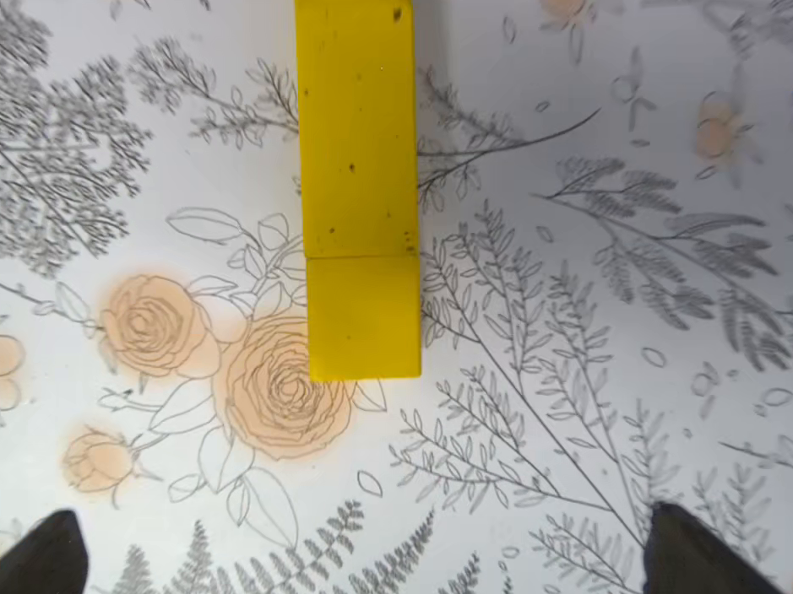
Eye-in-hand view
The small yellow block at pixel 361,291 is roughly 2.9 cm across.
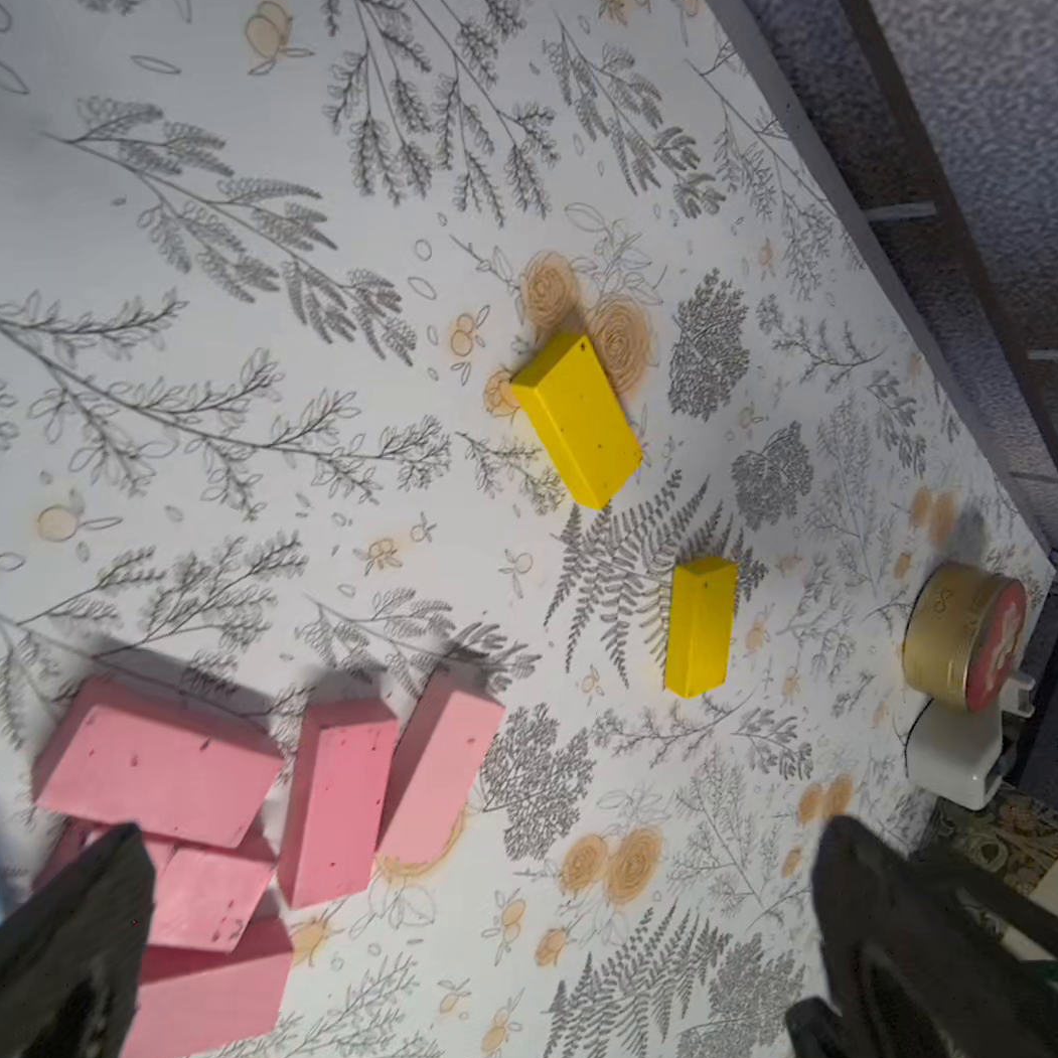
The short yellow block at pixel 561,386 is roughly 3.4 cm across.
